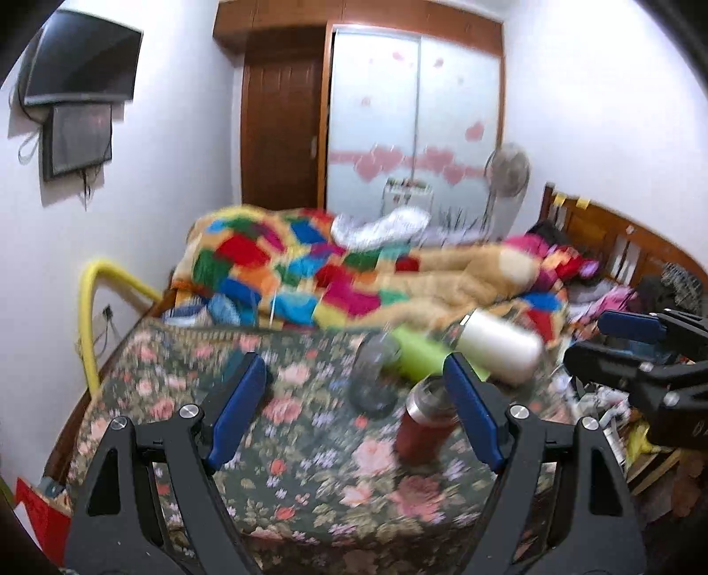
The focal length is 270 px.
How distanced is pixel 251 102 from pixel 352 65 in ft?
4.026

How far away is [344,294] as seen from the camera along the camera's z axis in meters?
0.729

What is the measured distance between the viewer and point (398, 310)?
0.692 m

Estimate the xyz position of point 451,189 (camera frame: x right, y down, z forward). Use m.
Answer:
(0.856, -0.846, 2.193)

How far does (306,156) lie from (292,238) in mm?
1940

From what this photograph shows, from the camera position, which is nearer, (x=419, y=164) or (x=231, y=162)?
(x=419, y=164)

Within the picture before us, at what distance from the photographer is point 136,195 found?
113.5cm

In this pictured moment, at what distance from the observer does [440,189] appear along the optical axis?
2.200m

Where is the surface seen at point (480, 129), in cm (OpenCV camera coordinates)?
(111.8, -137.4, 193.7)

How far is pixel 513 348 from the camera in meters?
0.357

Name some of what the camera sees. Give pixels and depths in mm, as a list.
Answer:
- floral bedspread (275,447): 295 mm
- red cup (425,425): 228 mm

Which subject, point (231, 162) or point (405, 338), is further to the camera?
point (231, 162)

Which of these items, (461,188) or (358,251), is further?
(461,188)

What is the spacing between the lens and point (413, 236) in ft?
3.247

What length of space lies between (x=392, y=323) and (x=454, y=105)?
7.058ft

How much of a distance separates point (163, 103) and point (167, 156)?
0.391 m

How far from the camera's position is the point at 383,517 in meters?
0.218

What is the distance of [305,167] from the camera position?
264.9 cm
